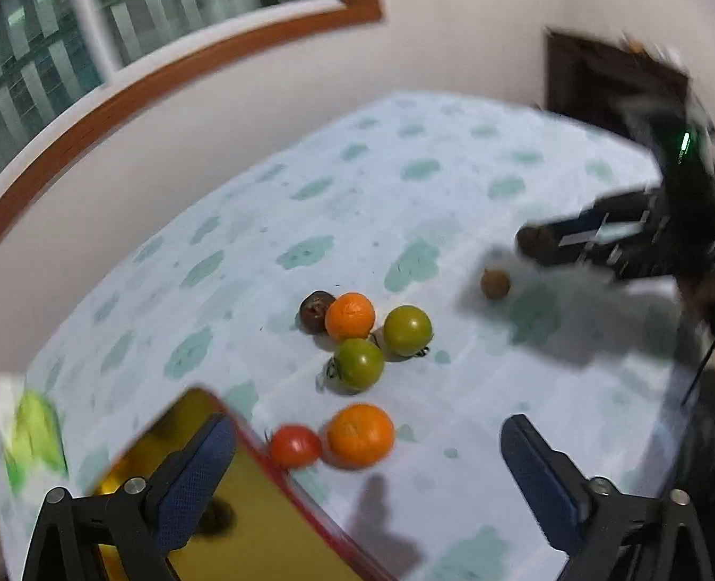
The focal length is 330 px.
A string stretched from the dark fruit at (x=316, y=310) to the red tomato at (x=294, y=446) would measure 11.4 cm.
Comparing the point at (x=402, y=189) with the red tomato at (x=294, y=446), the nearer to the camera is the red tomato at (x=294, y=446).
Depth-wise, of the point at (x=323, y=263) and the point at (x=559, y=296), the nearer is the point at (x=559, y=296).
